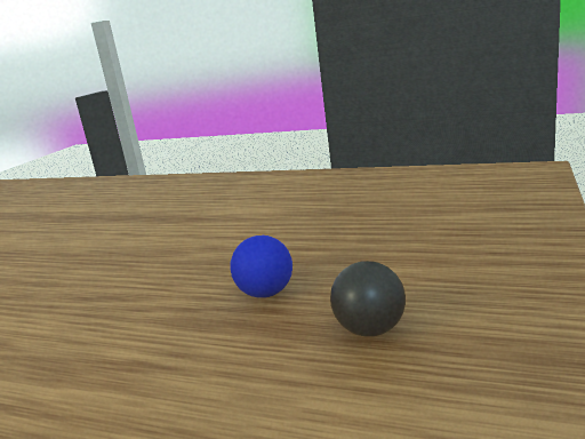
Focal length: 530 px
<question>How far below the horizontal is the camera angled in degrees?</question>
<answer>20 deg.</answer>
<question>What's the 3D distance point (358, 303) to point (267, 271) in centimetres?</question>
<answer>7.4 cm.</answer>
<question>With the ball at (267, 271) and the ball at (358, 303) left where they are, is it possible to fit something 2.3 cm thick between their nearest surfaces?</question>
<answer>Yep.</answer>
